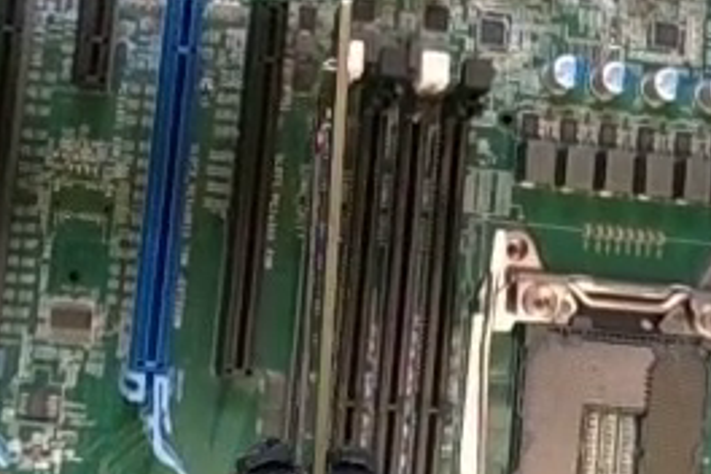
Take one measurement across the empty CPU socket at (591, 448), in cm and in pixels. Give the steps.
Actual size ≈ 4.6 cm
Edges: (520, 444), (700, 455)
Apparent size = √((700 − 520)² + (455 − 444)²) = 180 px
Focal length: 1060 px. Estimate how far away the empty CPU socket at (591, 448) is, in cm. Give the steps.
Distance = focal length × actual size / apparent size = 1060 × 4.6 / 180 = 27.1 cm
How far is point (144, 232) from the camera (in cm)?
24.5
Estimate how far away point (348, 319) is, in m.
0.255
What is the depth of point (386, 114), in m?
0.257
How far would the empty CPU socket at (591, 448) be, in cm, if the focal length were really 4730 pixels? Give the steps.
Distance = focal length × actual size / apparent size = 4730 × 4.6 / 180 = 120.9 cm
